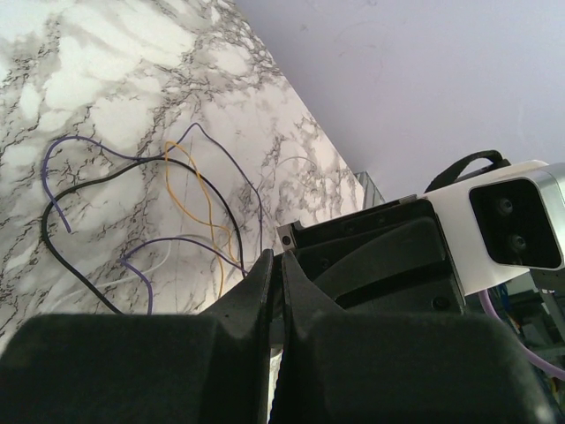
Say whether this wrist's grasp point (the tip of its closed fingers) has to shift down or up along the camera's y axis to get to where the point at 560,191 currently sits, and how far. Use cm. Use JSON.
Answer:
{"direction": "up", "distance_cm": 2.7}

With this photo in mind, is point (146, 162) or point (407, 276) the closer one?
point (407, 276)

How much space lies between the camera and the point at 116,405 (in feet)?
0.09

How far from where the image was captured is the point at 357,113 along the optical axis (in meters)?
0.71

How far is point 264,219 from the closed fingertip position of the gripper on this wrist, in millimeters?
239

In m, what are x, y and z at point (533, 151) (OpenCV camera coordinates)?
(0.486, -0.119, 0.662)

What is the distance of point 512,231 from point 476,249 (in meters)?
0.02

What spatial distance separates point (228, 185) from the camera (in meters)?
0.36

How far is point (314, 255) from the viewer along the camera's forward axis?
0.20 metres

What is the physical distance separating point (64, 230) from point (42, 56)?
0.14m

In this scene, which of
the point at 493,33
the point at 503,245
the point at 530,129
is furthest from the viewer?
the point at 530,129

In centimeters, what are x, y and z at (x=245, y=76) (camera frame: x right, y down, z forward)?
(-5.2, -19.6, 49.5)

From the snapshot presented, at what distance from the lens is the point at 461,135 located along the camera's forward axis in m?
0.68

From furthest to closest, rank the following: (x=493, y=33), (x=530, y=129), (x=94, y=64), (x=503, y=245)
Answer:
(x=530, y=129)
(x=493, y=33)
(x=94, y=64)
(x=503, y=245)

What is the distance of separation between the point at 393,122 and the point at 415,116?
0.04 m

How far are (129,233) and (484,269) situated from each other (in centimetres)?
22.6

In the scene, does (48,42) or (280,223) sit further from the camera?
(280,223)

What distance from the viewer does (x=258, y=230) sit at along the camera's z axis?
37.1cm

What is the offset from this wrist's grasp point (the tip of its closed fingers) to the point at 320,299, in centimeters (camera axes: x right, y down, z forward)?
(1.6, 0.5, -5.8)

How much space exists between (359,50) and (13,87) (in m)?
0.57

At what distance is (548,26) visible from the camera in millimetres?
549

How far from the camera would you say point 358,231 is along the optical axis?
0.19 metres

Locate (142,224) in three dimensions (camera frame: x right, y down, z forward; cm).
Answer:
(-10.5, 0.9, 26.0)

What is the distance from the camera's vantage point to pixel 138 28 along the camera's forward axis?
348mm

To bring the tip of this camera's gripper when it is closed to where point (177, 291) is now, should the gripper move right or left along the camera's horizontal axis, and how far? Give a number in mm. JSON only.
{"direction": "left", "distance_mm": 73}

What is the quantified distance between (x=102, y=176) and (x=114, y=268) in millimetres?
70
